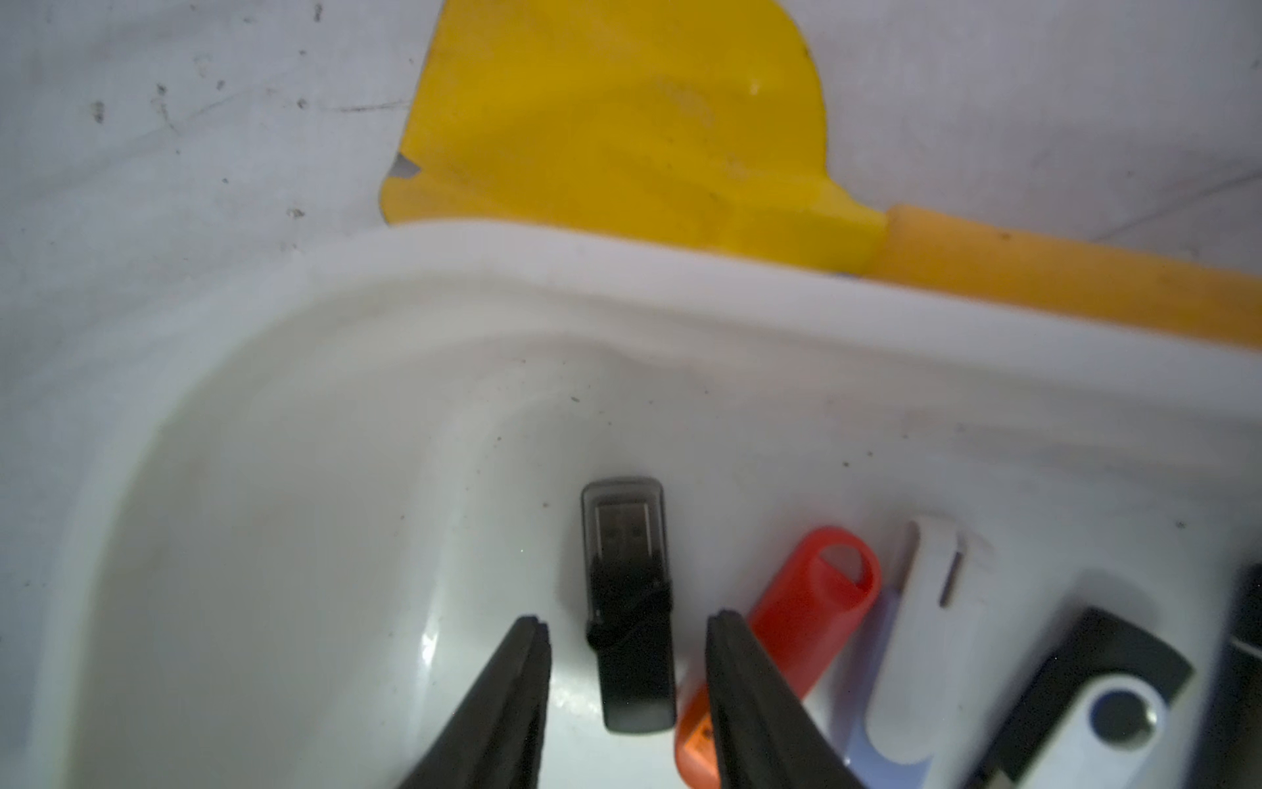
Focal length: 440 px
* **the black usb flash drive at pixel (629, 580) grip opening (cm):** 2
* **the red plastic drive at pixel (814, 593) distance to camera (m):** 0.09
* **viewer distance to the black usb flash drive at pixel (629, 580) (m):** 0.10
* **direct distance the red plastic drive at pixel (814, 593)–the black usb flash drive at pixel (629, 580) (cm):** 4
